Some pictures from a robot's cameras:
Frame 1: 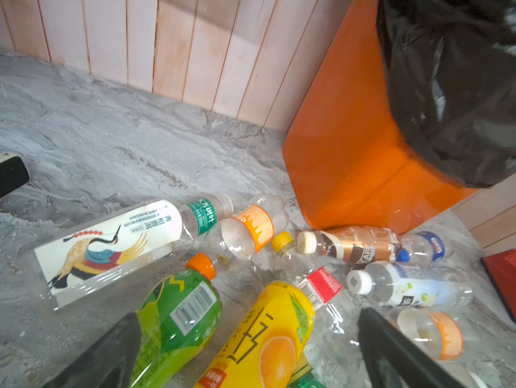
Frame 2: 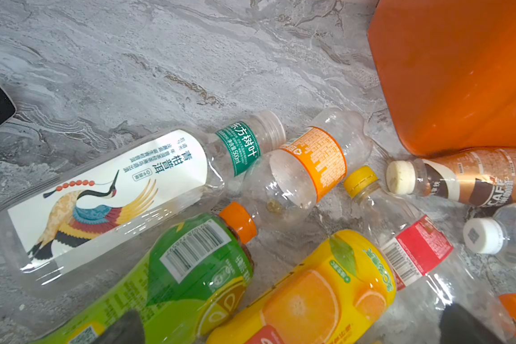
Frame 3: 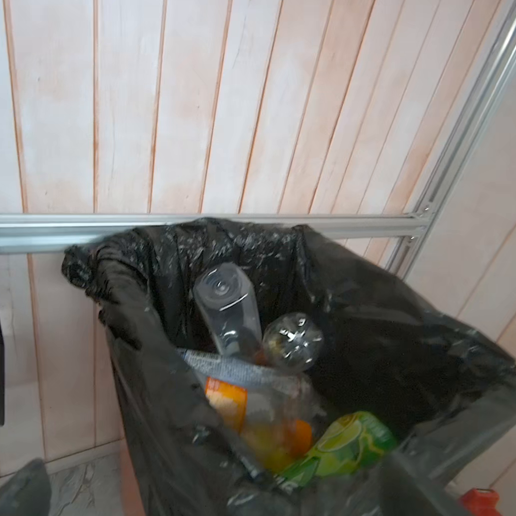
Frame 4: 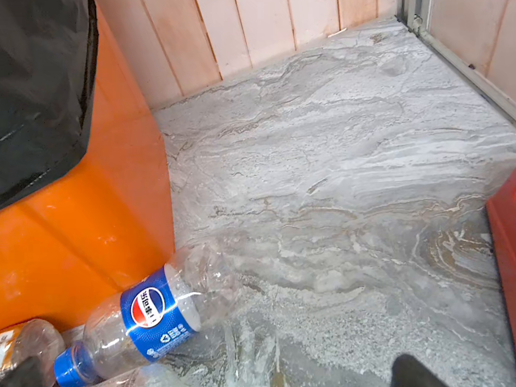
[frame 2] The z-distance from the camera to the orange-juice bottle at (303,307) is 18.9 cm.
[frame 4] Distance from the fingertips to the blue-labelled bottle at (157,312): 17.5 cm.
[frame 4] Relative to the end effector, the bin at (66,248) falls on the left.
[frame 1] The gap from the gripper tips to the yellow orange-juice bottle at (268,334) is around 12.7 cm.
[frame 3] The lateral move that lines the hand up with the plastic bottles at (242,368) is 3.6 cm to the right.
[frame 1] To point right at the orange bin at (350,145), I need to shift 14.7 cm to the right and 0.6 cm up.
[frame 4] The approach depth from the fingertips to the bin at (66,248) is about 14.2 cm.
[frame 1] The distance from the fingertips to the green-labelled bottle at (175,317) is 10.7 cm.
